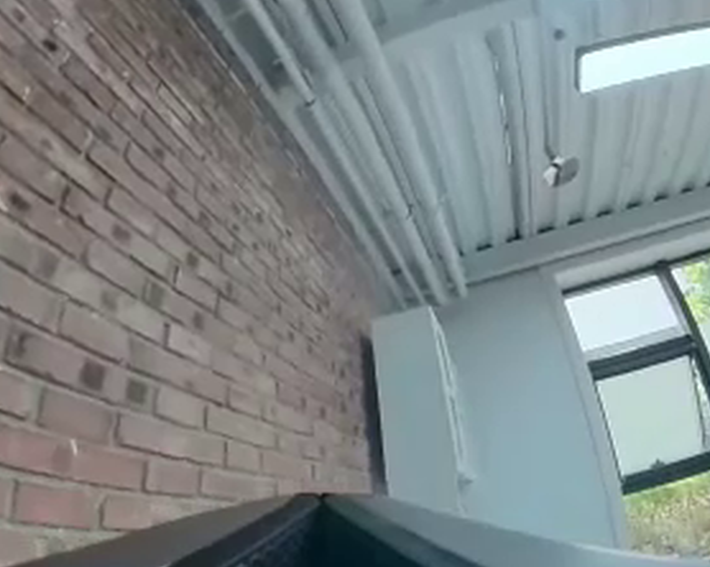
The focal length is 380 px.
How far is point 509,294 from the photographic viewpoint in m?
2.81

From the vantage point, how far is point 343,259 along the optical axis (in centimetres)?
171.4

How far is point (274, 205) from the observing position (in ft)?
3.84

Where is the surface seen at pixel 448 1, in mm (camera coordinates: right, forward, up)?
(397, 1403, 1176)

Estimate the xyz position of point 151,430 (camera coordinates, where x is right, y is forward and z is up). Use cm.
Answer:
(-30.6, 51.2, -22.1)

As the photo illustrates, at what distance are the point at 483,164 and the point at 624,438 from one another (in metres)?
2.27

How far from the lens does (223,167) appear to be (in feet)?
3.05

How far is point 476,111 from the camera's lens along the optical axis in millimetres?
1926

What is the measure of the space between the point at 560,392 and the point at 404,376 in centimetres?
152.8

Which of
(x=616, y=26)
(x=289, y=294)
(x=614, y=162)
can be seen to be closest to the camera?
(x=289, y=294)

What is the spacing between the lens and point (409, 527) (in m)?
0.09

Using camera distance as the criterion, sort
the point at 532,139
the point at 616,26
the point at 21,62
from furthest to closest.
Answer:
the point at 532,139 > the point at 616,26 > the point at 21,62

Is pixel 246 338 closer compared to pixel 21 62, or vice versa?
pixel 21 62

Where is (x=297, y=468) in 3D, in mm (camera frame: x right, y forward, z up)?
(-137, 869, -452)

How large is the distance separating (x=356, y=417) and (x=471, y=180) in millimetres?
1680

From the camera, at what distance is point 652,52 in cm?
125.5

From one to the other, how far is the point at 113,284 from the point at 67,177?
179 millimetres

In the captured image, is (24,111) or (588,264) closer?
(24,111)

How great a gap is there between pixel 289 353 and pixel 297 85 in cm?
95.5

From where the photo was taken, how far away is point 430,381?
1.40 m

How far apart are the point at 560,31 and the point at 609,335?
227.6 cm

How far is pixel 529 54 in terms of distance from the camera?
164.8cm

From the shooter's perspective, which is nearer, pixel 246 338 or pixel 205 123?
pixel 246 338
